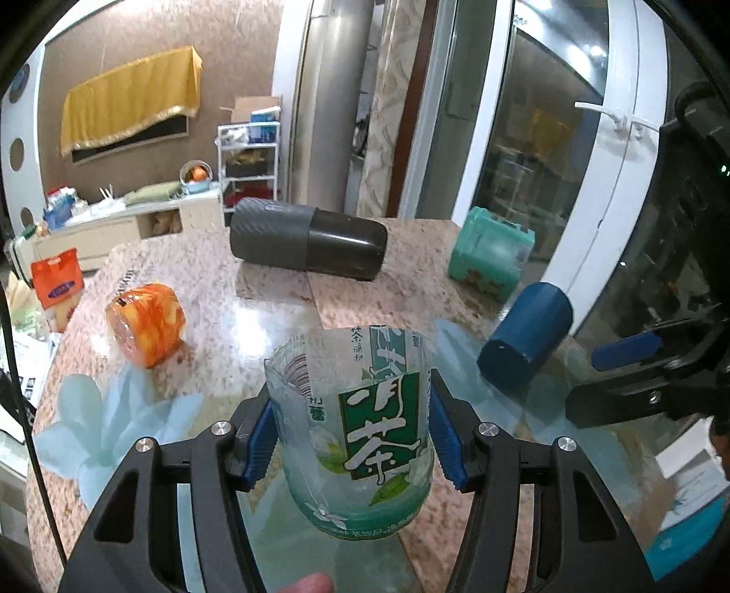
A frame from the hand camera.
To place the orange patterned cup at the big grey flask, the robot would have to move it horizontally to the right in the image.
the big grey flask is the destination; in depth from the camera, the orange patterned cup goes farther
